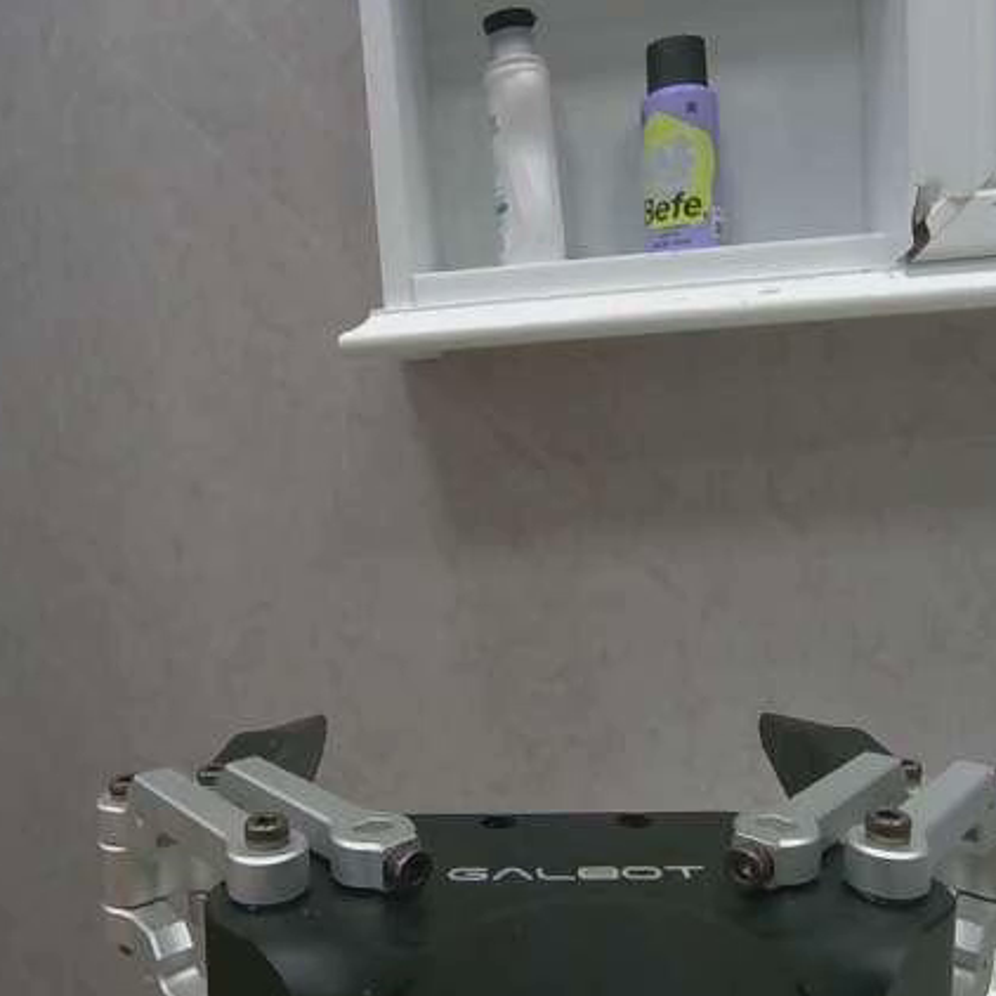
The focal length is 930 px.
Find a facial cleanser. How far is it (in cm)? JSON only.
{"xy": [518, 138], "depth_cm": 52.8}
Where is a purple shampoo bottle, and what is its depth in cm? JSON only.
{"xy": [683, 147], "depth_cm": 51.2}
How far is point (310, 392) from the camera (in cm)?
63.5
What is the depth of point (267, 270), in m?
0.63
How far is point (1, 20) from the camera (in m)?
0.62
